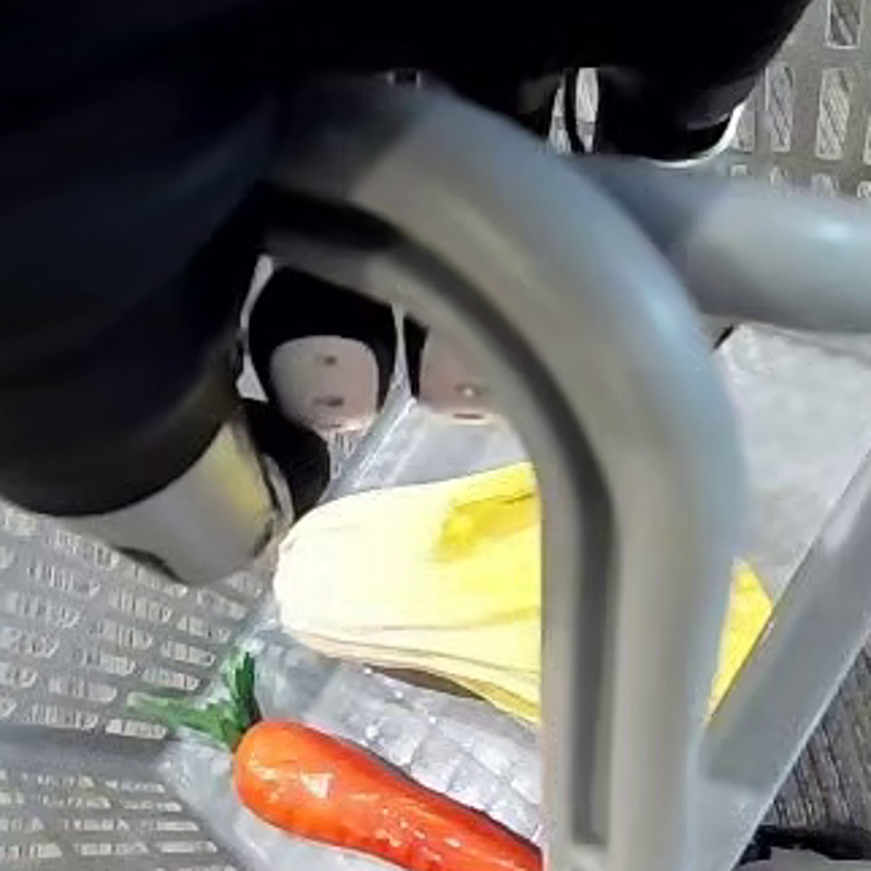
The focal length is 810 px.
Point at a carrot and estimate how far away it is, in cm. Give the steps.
Position in the image: (307, 780)
Edge pixels: (319, 840), (374, 756)
Apparent size = sqrt((374 - 319)**2 + (840 - 756)**2) = 100 px
Physical size ~ 3.9 cm
Distance = focal length * physical size / apparent size = 810 * 3.9 / 100 = 31.6 cm
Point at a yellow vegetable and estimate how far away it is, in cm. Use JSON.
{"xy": [415, 577], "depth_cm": 32.2}
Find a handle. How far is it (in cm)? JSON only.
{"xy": [434, 209], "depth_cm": 6.2}
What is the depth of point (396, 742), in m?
0.365
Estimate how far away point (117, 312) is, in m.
0.065
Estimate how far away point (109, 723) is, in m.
0.360
